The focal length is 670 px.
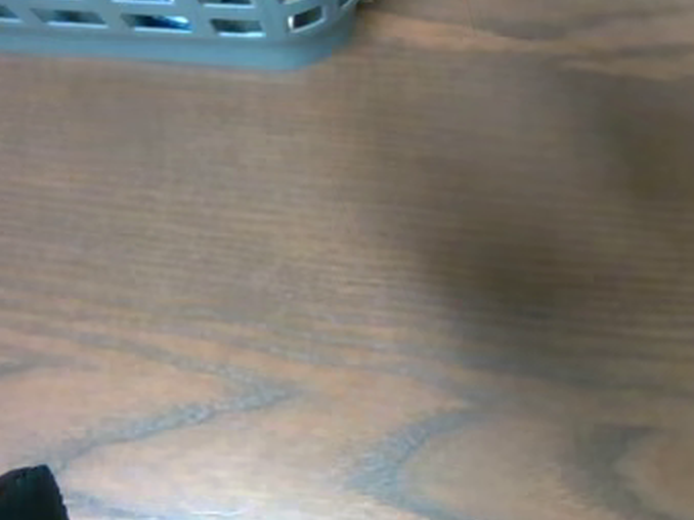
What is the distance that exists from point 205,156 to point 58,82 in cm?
8.4

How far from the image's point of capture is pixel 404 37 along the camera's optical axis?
1.137 feet

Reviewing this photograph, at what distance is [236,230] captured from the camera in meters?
0.32

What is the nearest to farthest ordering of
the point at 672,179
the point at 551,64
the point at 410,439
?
the point at 410,439, the point at 672,179, the point at 551,64

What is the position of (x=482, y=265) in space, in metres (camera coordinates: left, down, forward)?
(-0.064, 0.002, 0.308)

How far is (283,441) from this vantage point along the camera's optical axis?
11.58 inches

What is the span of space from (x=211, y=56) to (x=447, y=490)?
0.23 m

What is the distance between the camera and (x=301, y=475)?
289 millimetres

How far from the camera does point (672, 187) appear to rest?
12.21 inches

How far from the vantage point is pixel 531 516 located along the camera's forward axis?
27.5cm

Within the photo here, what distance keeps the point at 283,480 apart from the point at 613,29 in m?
0.28

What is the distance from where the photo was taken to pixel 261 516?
286 millimetres

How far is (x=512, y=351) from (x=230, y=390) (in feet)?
0.41

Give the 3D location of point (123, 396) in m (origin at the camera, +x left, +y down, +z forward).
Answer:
(0.095, 0.059, 0.306)

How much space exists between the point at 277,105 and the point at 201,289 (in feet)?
0.32

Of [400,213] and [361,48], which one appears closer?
[400,213]

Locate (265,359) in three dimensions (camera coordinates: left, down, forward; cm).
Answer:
(3.5, 4.4, 30.5)

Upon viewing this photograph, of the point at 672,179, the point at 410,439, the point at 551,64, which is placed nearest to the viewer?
the point at 410,439

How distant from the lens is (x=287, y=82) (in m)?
0.34

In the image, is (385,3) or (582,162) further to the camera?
(385,3)

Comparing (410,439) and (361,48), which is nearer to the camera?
(410,439)

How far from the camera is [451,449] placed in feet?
0.94

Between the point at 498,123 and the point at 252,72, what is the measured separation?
0.13 meters
